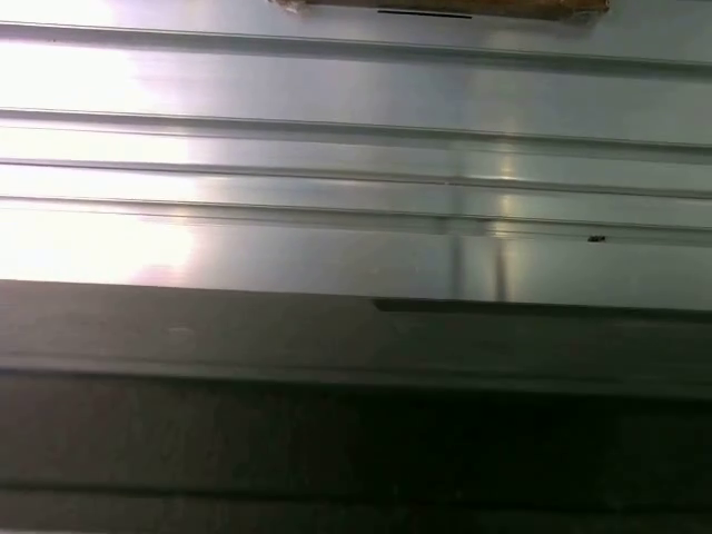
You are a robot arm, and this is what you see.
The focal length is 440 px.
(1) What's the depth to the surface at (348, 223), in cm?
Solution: Close to 20.8 cm.
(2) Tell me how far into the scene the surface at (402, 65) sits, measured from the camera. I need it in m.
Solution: 0.205 m or so.
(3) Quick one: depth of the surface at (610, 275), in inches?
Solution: The depth is 8.4 in.
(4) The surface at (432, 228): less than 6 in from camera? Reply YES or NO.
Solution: NO
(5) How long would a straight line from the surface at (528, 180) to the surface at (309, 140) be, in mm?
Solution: That's roughly 105 mm.
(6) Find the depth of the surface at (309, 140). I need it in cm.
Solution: About 20.5 cm.
